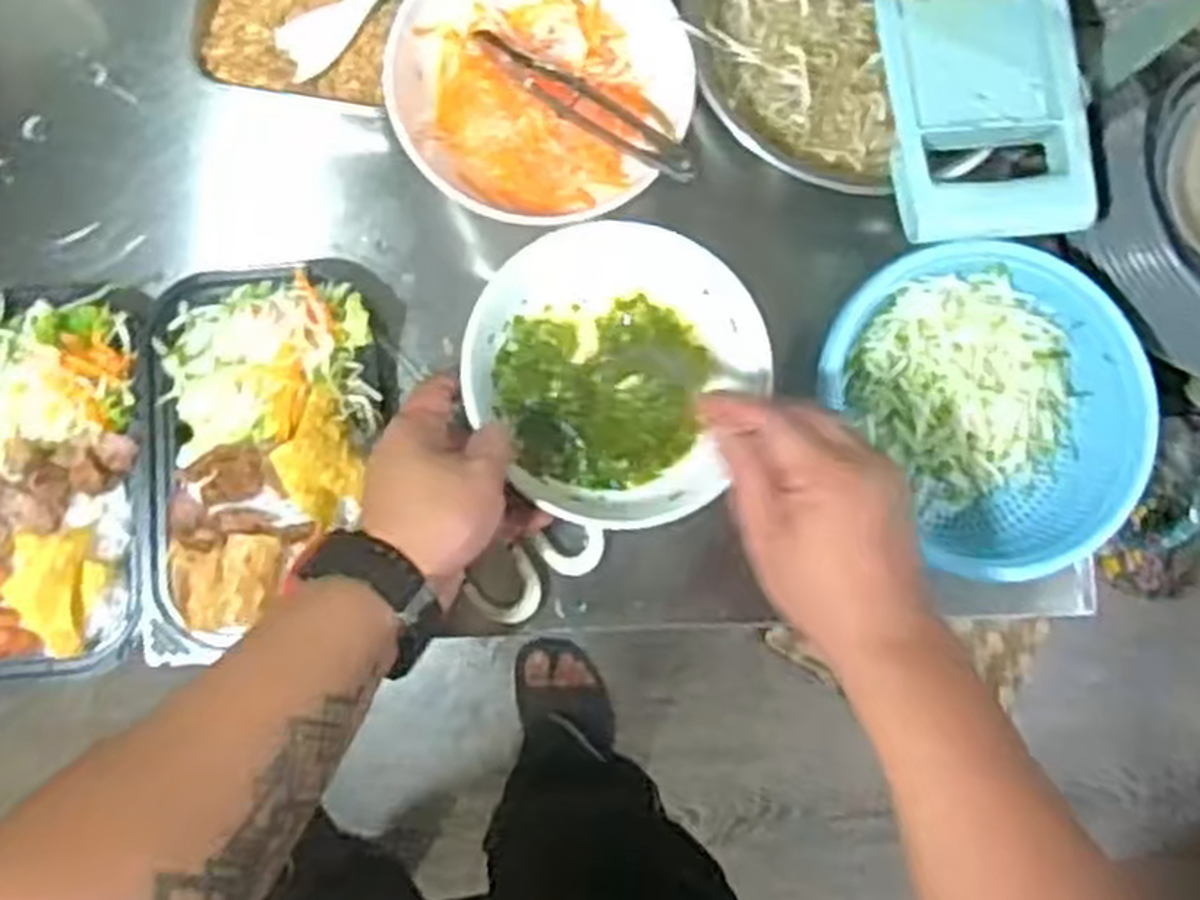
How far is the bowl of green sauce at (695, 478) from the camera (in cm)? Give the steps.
Edges: (458, 377), (774, 377)
True size ≈ 18.8 cm
Size in the image = 774 − 458 = 316 px
Focal length ≈ 1070 px
Distance from the camera = focal length × true size / size in the image = 1070 × 18.8 / 316 = 63.7 cm
